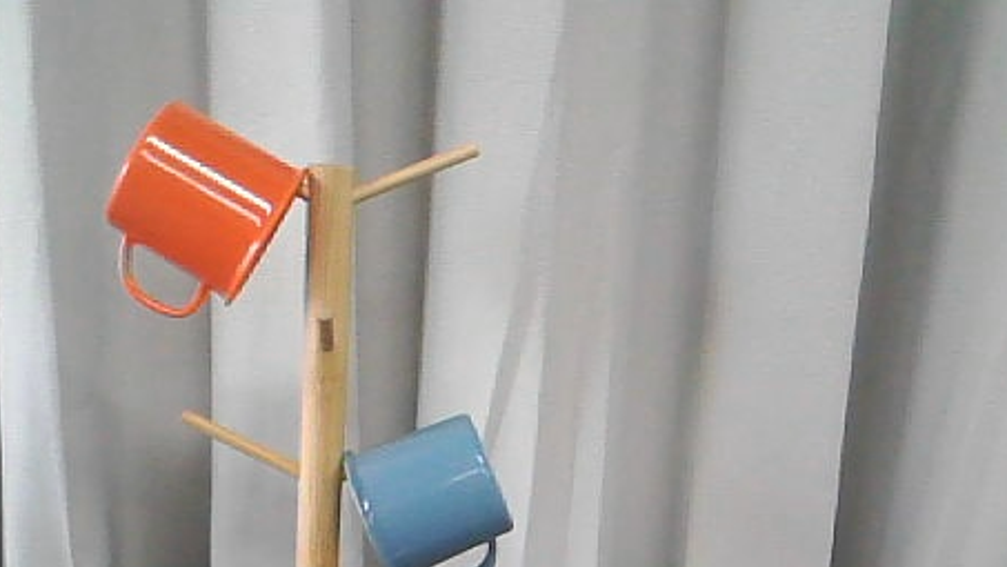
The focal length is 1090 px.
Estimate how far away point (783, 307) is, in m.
0.665
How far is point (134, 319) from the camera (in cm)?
70.4
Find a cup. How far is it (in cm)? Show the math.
Position in the image: (203, 194)
Endpoints: (119, 180), (259, 257)
Size in pixels = √((259 - 119)² + (257 - 180)²) = 160 px
Real size ≈ 6.8 cm
Distance = focal length × real size / size in pixels = 1090 × 6.8 / 160 = 46.3 cm
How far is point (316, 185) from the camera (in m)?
0.508
